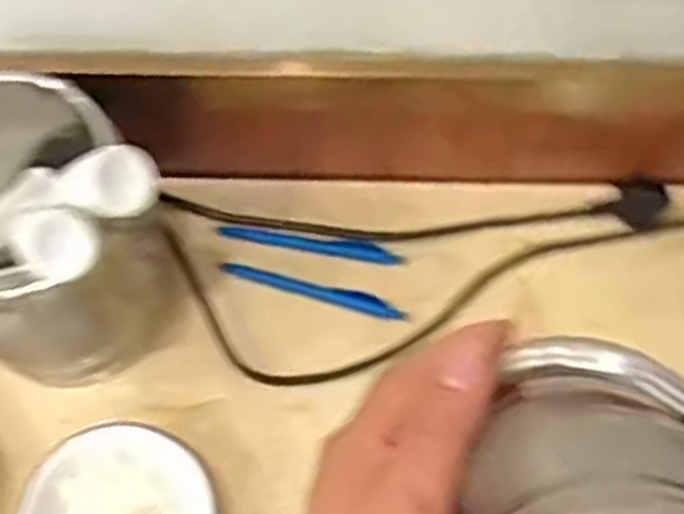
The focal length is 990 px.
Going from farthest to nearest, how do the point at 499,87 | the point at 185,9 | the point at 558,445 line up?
1. the point at 499,87
2. the point at 185,9
3. the point at 558,445

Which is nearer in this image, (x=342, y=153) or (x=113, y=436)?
(x=113, y=436)

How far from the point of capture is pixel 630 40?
604 millimetres

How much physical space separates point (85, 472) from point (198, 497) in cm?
7.4

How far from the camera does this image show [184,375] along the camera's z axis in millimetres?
678

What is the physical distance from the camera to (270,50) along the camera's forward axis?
0.595 metres

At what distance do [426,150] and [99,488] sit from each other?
0.315 m

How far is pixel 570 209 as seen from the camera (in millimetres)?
707

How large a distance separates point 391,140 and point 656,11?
197 mm

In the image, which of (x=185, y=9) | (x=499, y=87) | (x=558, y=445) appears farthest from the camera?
(x=499, y=87)

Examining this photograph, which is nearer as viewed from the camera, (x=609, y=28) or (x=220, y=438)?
(x=609, y=28)

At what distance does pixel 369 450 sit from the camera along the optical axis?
0.389 m

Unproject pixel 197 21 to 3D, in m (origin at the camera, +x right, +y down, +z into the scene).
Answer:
(-0.086, -0.139, 0.588)

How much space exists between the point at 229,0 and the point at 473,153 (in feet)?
0.691

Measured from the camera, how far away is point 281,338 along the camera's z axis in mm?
695

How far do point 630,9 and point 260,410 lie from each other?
341mm

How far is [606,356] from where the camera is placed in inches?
16.37

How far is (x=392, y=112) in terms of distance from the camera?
0.687 metres

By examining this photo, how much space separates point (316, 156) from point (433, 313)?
5.46 inches

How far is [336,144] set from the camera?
2.304 feet

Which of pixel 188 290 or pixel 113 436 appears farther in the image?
pixel 188 290

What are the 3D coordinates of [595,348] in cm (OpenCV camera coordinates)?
(10.6, 3.8, 42.0)

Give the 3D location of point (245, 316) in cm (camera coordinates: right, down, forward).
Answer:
(-6.8, 4.2, 69.7)
